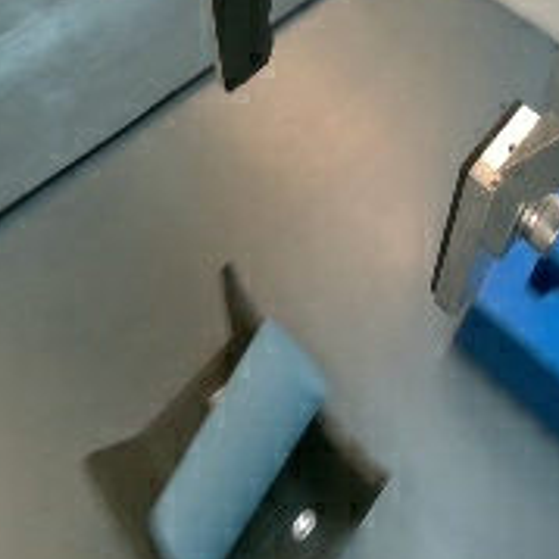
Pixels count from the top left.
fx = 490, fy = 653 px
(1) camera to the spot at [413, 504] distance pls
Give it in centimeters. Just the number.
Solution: 29.6
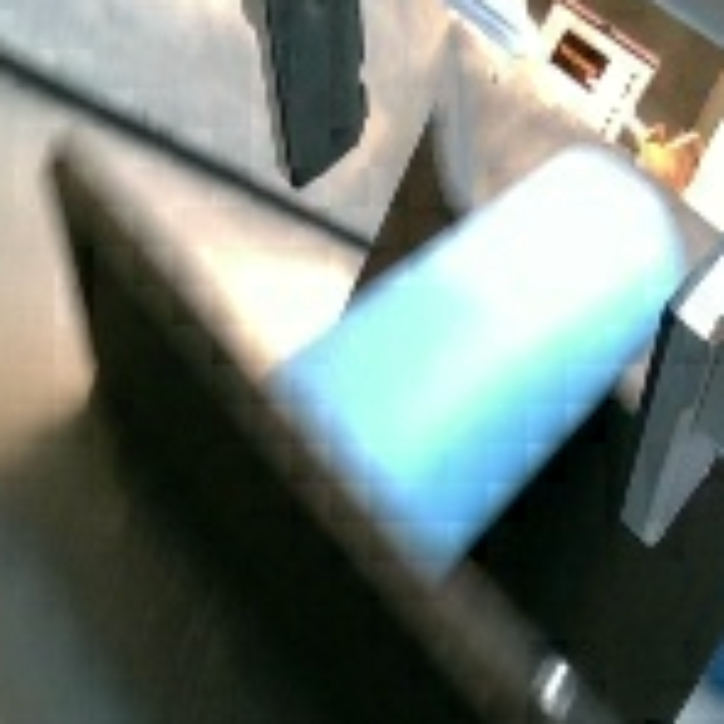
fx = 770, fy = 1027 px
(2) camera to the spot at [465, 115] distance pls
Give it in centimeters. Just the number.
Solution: 69.2
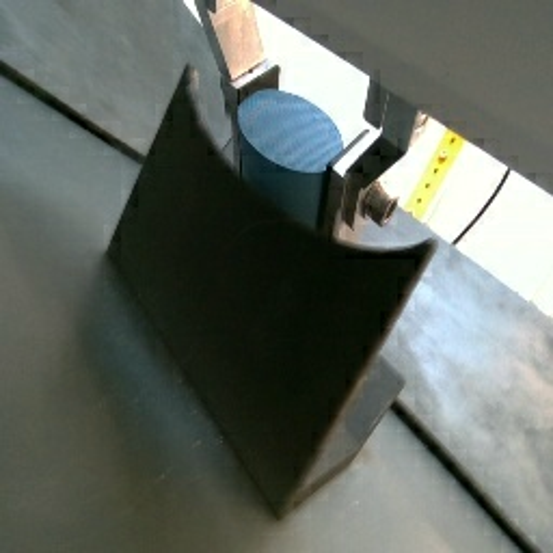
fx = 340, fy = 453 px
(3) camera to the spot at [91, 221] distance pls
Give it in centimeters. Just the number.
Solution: 17.3
